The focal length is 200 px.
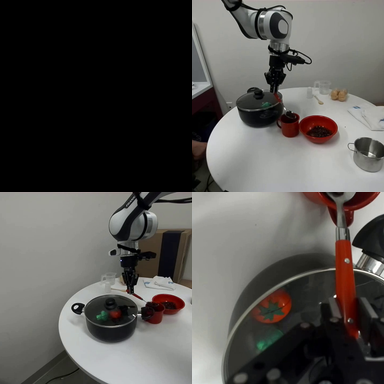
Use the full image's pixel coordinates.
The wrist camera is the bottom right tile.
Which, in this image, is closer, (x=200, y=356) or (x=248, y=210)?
(x=248, y=210)

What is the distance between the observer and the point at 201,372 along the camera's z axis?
35.7 cm

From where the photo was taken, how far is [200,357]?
34.5 cm

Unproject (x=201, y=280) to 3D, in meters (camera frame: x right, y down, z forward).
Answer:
(-0.121, -0.010, 0.299)

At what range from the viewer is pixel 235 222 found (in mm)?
278

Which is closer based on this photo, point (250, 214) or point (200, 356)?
point (250, 214)

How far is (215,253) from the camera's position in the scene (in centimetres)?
28.8

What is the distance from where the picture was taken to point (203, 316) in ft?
1.047

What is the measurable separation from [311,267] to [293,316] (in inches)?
4.04

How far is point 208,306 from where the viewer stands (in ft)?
1.032

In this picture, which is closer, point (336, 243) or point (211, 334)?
point (336, 243)

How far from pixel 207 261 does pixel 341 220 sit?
0.628 feet

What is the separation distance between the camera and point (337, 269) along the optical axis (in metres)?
0.174

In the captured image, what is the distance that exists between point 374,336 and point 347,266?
0.219 ft

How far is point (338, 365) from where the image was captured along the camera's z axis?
0.085 meters

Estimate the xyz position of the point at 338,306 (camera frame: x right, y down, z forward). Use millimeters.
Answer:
(38, 14, 147)

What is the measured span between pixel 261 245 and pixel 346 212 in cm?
12.6
